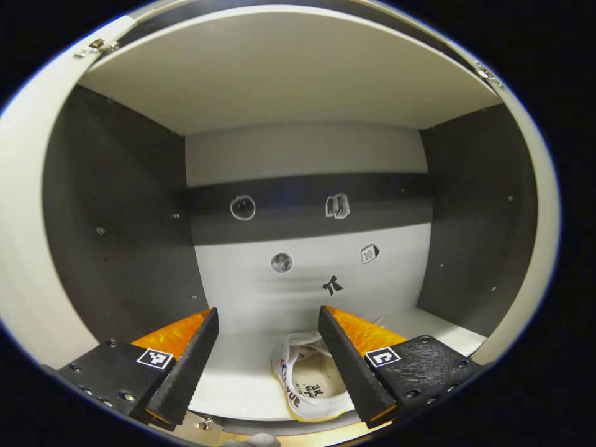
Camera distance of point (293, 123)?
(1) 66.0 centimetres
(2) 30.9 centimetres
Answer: 2
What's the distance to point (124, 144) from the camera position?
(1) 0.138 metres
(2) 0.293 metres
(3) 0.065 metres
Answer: 1
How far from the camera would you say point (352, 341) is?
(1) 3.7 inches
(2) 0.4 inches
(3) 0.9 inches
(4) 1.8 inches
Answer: 1
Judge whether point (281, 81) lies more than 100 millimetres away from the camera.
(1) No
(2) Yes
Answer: 2
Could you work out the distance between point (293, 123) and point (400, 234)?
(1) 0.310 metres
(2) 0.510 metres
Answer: 1
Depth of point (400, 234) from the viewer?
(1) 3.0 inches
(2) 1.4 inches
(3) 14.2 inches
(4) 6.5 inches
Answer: 3
